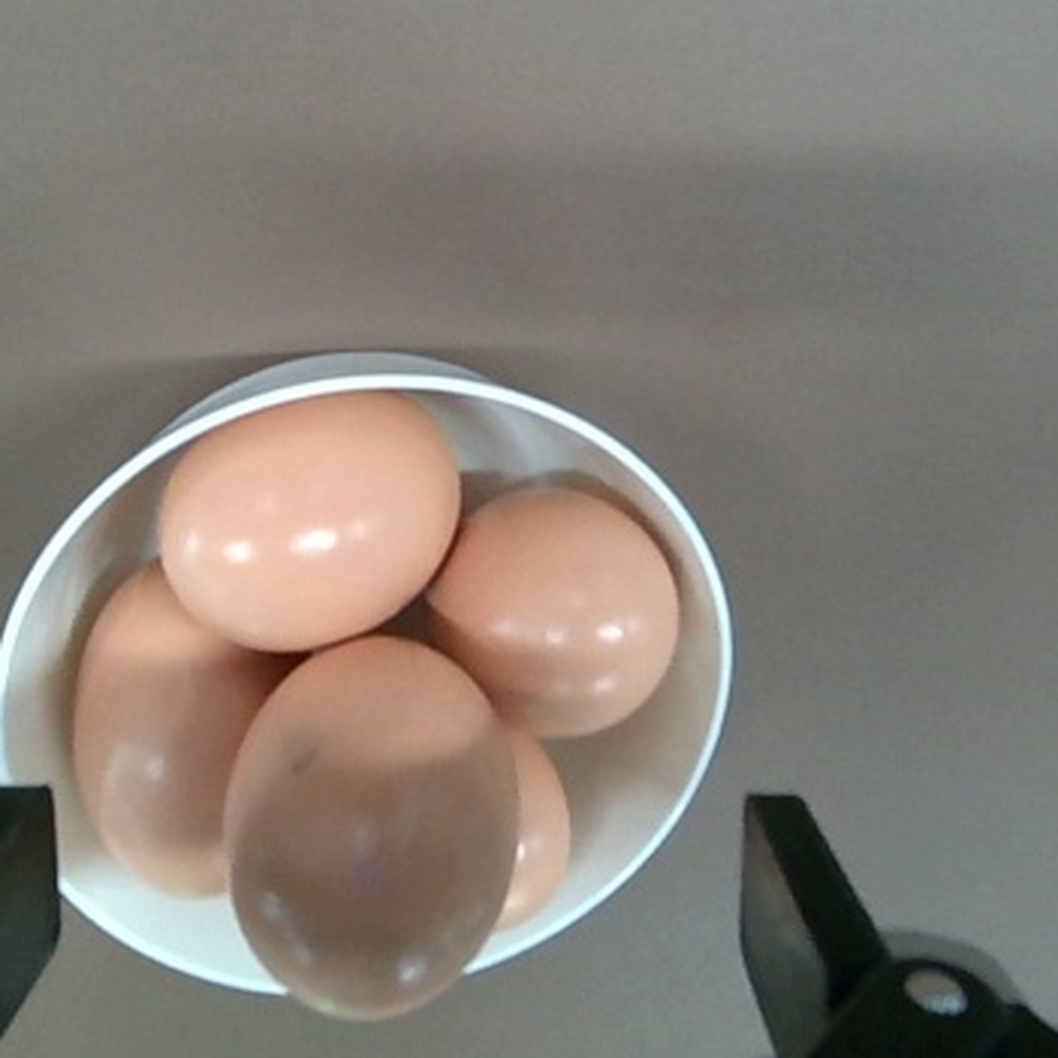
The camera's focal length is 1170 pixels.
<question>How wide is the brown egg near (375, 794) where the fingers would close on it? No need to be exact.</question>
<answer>0.04 m.</answer>
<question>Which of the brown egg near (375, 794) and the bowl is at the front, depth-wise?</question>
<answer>The brown egg.</answer>
